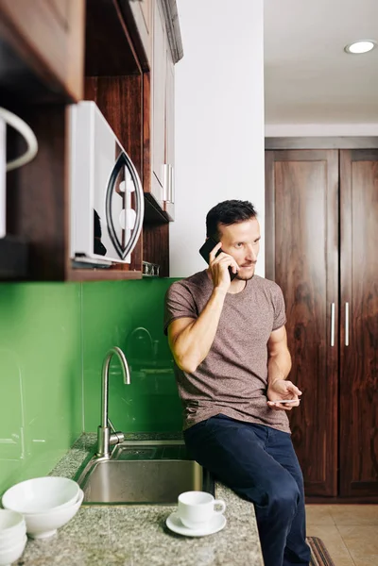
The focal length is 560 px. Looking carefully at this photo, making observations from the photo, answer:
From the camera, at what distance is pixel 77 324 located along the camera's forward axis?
7.24 ft

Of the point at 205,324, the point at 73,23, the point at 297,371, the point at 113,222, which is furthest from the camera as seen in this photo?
the point at 297,371

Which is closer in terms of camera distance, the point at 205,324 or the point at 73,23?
the point at 73,23

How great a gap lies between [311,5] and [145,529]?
2126mm

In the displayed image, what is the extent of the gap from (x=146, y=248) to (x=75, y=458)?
0.86 m

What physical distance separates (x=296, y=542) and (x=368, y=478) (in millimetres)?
2097

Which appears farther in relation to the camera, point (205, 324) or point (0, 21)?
point (205, 324)

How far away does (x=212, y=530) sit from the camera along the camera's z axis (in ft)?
4.26

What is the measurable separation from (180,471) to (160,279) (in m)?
0.77

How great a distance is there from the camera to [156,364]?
2.34m

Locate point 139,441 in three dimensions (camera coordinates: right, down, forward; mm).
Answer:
(-195, 622, 2199)

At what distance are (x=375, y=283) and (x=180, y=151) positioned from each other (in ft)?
6.37

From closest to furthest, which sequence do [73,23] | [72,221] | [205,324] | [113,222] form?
[73,23] < [72,221] < [113,222] < [205,324]

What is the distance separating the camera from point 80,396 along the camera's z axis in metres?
2.27

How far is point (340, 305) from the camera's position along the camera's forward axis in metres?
3.67

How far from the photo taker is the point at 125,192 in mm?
1295

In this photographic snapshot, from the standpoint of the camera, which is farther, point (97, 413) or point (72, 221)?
point (97, 413)

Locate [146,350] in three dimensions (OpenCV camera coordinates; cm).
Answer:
(-18, 28, 235)

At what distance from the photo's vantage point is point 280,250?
3.69 meters

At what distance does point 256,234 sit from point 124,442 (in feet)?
3.12

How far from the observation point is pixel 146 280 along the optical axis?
232 centimetres

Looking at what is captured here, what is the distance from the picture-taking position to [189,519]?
1294 millimetres

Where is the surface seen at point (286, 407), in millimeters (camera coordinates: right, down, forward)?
(334, 427, 1908)
